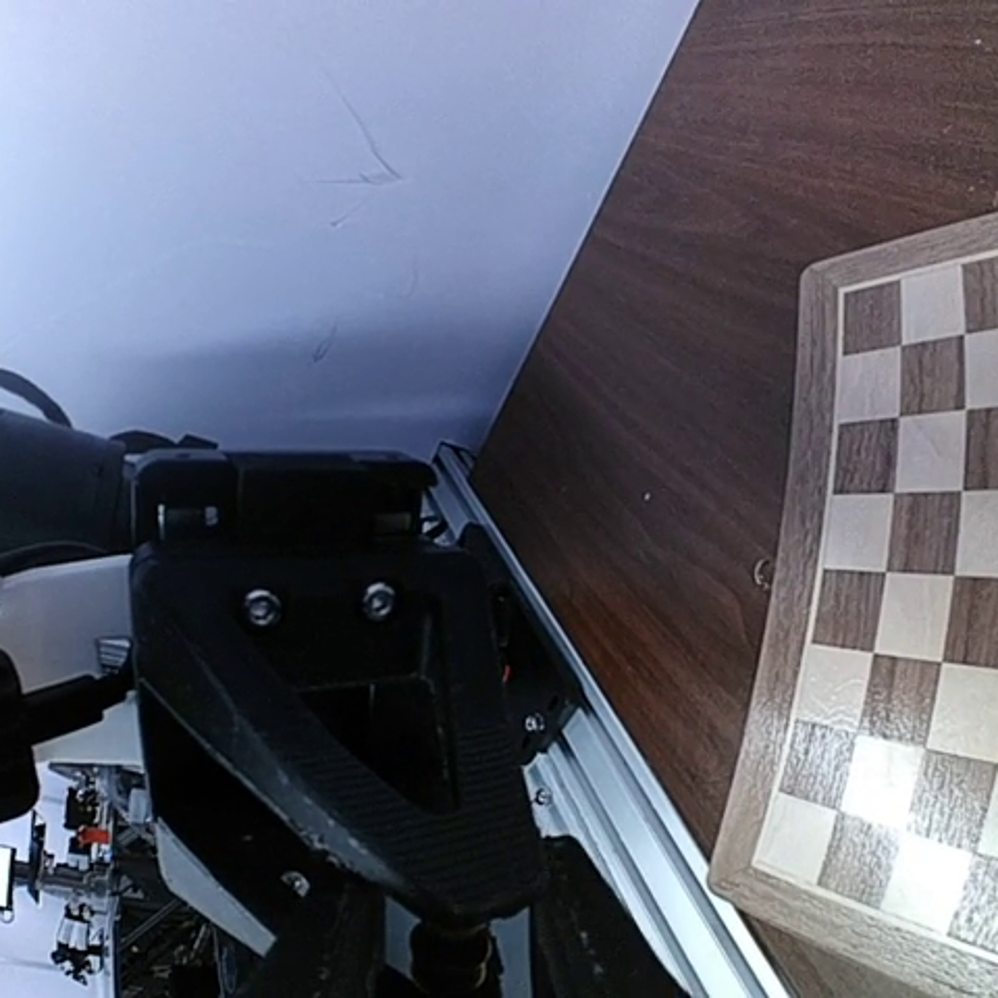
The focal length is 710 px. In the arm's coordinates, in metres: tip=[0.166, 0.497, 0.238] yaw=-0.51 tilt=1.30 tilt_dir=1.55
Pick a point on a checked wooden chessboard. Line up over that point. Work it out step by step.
Checked wooden chessboard: pixel (913, 816)
Going straight down, the gripper lands at: (971, 816)
Gap right in the picture ≈ -0.022 m
Gap up in the picture ≈ 0.006 m
Picture right, in the arm's axes = (cos(yaw), sin(yaw)) = (cos(-0.51), sin(-0.51)) = (0.873, -0.488)
Picture up, in the arm's axes = (-sin(yaw), cos(yaw)) = (0.488, 0.873)
Move = gap right × picture right + gap up × picture up = -0.022 × (0.873, -0.488) + 0.006 × (0.488, 0.873) = (-0.016, 0.016) m
New position = tip + move = (0.166, 0.497) + (-0.016, 0.016) = (0.150, 0.513) m
Distance to move = √((-0.016)² + 0.016²) = 0.023 m
Lined up already (within 0.02 m)? 0.023 ≥ 0.02, so no
